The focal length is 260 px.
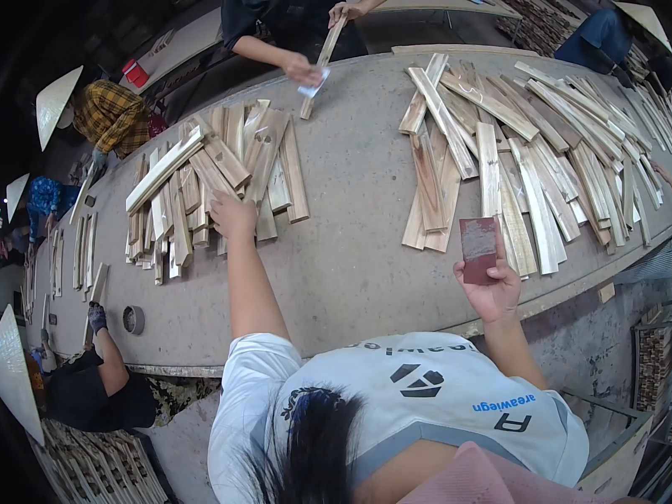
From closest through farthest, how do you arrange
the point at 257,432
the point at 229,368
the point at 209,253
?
the point at 257,432
the point at 229,368
the point at 209,253

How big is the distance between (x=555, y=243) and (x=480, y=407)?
0.527m

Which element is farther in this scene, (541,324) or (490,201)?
(541,324)

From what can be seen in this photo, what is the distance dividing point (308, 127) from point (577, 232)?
0.824 meters

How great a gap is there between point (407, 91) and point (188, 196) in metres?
0.723

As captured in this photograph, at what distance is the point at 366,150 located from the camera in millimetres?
655

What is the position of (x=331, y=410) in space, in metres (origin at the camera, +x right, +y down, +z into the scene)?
(-0.007, 0.145, 0.205)

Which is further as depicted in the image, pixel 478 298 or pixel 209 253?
pixel 209 253

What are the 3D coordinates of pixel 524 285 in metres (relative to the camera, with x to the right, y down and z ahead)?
(0.448, 0.083, 0.493)

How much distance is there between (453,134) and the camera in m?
0.567

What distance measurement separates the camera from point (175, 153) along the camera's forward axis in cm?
57.0

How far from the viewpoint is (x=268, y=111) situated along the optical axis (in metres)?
0.668

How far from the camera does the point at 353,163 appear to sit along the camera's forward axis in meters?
0.649

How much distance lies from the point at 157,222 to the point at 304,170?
46.0 centimetres

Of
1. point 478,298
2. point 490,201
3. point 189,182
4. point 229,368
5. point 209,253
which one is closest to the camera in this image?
point 229,368

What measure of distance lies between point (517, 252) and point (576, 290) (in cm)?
25.6

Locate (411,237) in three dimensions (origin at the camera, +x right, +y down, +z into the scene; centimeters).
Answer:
(16.7, -3.3, 55.5)

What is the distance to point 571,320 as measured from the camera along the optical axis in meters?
1.130

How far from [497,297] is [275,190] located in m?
0.545

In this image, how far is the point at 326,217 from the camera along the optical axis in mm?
624

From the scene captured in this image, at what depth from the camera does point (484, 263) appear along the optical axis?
0.334m

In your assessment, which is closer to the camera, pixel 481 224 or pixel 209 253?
pixel 481 224

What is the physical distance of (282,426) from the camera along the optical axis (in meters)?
0.186
